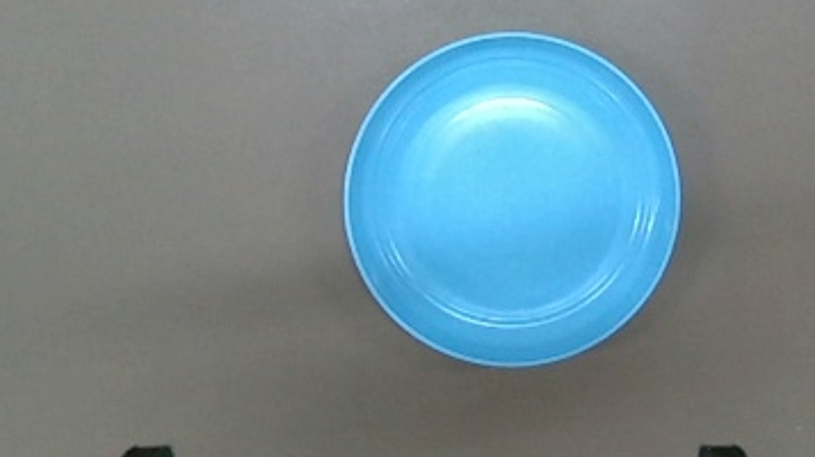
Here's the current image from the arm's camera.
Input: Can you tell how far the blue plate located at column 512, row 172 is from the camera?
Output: 54 centimetres
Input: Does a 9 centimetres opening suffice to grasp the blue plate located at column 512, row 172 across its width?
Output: No
